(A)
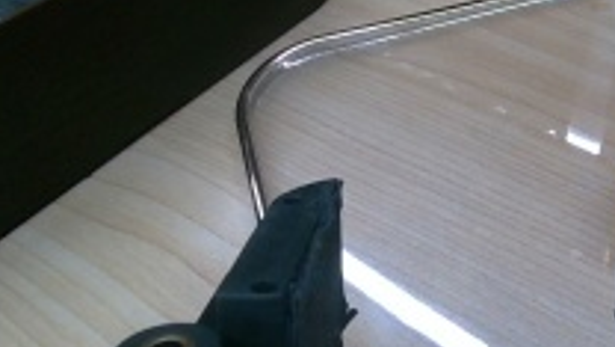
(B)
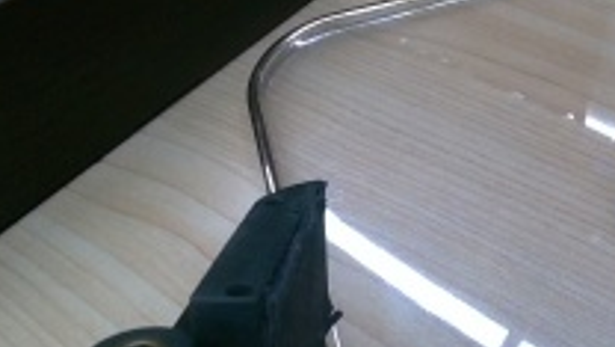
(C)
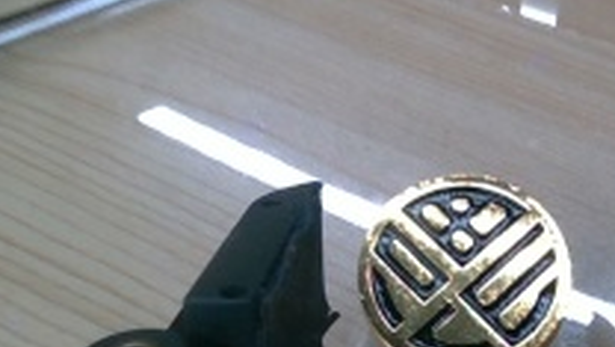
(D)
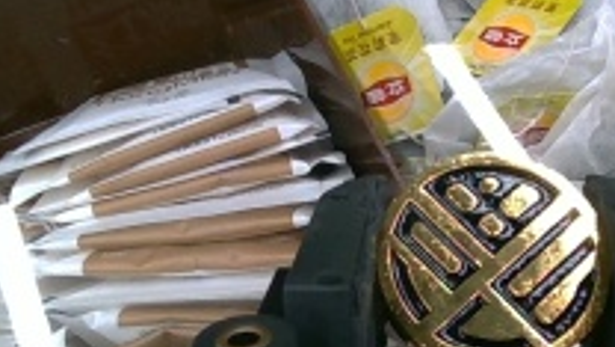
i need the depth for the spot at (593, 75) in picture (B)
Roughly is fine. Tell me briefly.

Somewhere near 0.22 m.

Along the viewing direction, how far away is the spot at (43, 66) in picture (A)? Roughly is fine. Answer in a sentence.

It's about 0.21 m away.

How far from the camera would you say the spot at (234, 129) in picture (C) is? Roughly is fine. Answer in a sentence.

It's roughly 0.16 m from the lens.

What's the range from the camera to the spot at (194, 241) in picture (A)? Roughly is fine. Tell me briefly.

About 0.22 m.

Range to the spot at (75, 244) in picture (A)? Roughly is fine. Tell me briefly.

0.23 m or so.

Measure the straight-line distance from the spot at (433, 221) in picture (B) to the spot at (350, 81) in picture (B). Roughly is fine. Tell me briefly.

Straight line: 0.07 m.

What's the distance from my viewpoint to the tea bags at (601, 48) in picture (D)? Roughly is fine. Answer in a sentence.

Its depth is about 0.14 m.

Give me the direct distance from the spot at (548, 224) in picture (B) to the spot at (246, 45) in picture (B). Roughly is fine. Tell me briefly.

Straight line: 0.14 m.

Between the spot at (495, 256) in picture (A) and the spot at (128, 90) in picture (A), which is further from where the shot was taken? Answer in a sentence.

The spot at (128, 90) in picture (A) is further.

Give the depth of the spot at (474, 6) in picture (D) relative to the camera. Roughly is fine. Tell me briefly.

Around 0.17 m.

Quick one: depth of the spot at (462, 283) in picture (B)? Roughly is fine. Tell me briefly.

Approximately 0.18 m.

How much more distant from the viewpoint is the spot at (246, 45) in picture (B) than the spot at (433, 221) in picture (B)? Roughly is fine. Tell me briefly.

by 0.07 m

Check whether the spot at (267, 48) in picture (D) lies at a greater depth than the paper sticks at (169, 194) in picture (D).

yes

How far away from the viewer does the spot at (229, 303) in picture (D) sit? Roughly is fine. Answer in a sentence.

It's roughly 0.12 m from the lens.

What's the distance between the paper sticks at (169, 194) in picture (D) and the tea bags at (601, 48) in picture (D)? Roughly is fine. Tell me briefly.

0.10 m

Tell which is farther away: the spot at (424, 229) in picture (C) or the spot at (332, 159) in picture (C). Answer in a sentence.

The spot at (332, 159) in picture (C) lies farther out.

